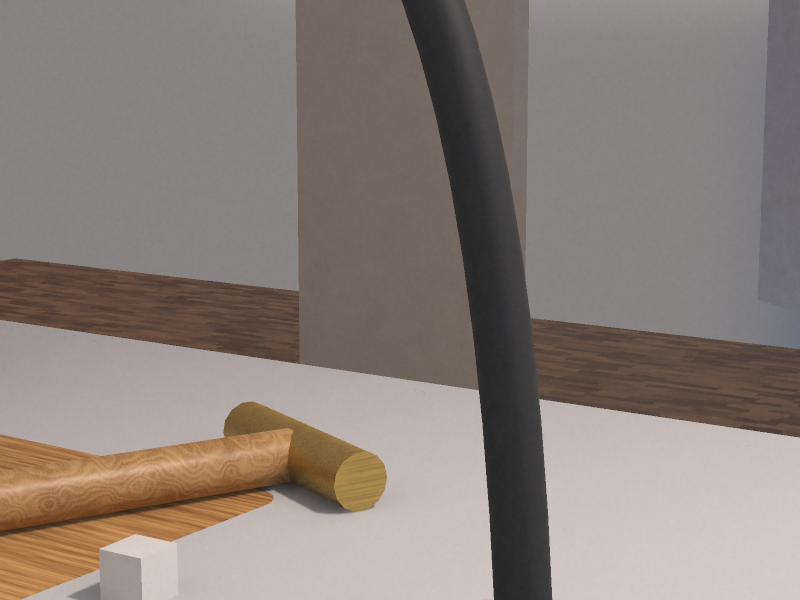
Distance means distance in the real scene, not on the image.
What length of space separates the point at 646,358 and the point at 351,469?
14.149 feet

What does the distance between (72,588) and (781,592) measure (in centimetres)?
26.7

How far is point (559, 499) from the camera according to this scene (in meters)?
0.710

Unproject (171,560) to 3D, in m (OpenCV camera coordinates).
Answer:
(-0.085, 0.097, 0.585)

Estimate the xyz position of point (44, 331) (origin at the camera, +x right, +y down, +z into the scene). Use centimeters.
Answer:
(-24.7, 2.2, 109.8)

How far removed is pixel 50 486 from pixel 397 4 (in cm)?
260.1

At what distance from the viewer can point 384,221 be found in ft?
10.706

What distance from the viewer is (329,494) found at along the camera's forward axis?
68.9 cm

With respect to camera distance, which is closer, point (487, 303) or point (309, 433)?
point (487, 303)

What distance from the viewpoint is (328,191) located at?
3332mm

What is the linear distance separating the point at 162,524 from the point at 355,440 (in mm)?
160

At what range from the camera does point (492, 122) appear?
0.350 meters

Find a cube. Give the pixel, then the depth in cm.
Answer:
(138, 569), 57.2 cm

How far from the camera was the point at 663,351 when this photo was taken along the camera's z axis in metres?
5.030

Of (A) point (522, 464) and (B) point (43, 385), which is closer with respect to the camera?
(A) point (522, 464)

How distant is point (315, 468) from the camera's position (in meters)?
0.697

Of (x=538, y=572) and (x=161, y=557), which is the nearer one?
(x=538, y=572)

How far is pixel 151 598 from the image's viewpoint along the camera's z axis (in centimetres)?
57.7
